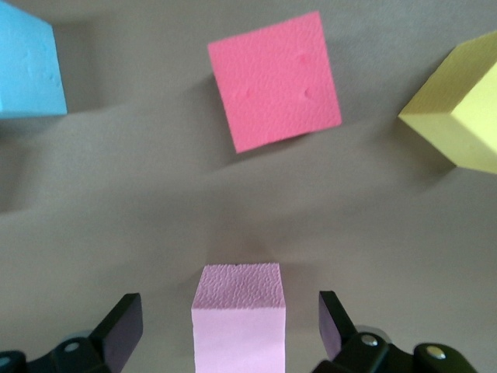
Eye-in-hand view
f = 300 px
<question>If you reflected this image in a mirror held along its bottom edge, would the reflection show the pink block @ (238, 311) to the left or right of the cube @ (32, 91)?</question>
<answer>right</answer>
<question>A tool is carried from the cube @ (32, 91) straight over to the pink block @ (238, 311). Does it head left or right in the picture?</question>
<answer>right</answer>
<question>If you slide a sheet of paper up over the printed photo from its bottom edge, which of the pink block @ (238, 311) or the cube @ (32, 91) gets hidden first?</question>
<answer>the pink block</answer>
